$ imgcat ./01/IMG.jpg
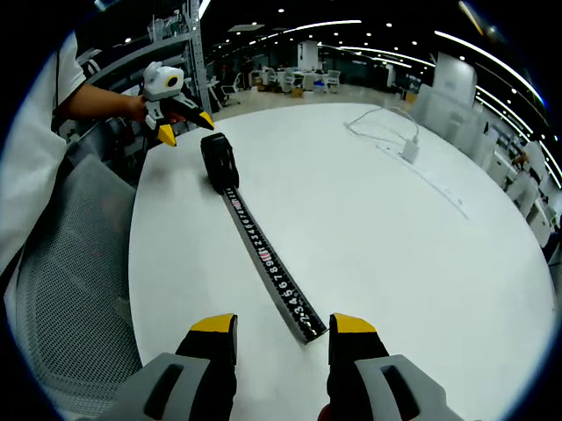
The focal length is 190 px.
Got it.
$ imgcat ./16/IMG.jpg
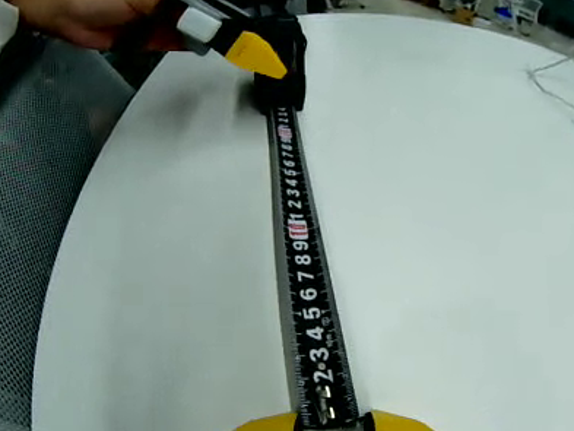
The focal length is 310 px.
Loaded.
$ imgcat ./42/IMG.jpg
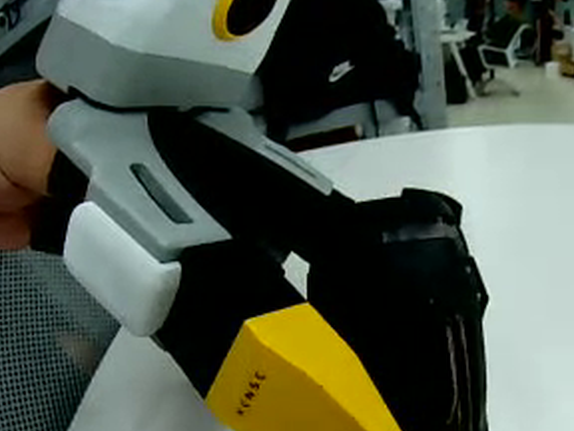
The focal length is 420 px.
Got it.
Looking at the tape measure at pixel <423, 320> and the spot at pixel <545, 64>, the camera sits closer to the tape measure at pixel <423, 320>.
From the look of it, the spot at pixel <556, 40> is 418.8 centimetres from the camera.
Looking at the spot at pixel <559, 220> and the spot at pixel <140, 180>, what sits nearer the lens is the spot at pixel <140, 180>.
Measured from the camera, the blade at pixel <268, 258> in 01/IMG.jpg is 19.4 centimetres away.
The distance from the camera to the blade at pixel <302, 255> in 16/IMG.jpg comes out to 16.0 centimetres.
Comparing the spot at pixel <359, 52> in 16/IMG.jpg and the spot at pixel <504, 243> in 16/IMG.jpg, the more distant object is the spot at pixel <359, 52> in 16/IMG.jpg.
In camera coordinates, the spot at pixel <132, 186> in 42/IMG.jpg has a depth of 9.9 centimetres.
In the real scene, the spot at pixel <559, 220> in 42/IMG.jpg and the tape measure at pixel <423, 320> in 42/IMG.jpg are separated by 20.1 centimetres, point to point.
